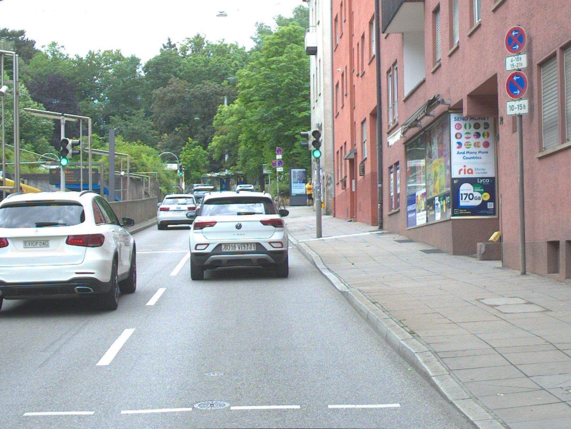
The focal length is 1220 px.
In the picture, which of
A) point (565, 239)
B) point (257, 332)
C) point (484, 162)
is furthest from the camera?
point (484, 162)

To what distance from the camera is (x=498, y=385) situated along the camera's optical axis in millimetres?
9464

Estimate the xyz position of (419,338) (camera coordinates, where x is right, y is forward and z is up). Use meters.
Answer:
(1.31, 11.98, -1.20)

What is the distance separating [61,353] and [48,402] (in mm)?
3043

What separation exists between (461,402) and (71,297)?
7464 mm

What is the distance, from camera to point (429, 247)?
27.9 metres

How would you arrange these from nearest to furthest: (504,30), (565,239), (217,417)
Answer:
1. (217,417)
2. (565,239)
3. (504,30)

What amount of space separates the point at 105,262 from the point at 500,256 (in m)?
9.87

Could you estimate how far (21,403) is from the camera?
953 cm

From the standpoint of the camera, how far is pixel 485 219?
81.3 feet

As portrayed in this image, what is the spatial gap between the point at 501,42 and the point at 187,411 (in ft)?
44.2

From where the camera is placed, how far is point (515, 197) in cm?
2000

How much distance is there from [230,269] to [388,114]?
20076 mm

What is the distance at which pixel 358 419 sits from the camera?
856 centimetres

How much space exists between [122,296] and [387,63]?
2348cm

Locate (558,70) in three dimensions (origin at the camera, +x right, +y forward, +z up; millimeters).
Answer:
(3903, 17489, 2036)

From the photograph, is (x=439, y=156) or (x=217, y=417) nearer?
(x=217, y=417)

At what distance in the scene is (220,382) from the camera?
10.4 metres

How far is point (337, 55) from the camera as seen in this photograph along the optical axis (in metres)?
60.3

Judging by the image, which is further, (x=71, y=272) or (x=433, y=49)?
(x=433, y=49)

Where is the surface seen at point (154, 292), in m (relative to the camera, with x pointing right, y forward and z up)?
(-2.14, 19.96, -1.27)

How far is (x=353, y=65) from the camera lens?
5023 cm

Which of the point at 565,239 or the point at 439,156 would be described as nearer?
the point at 565,239
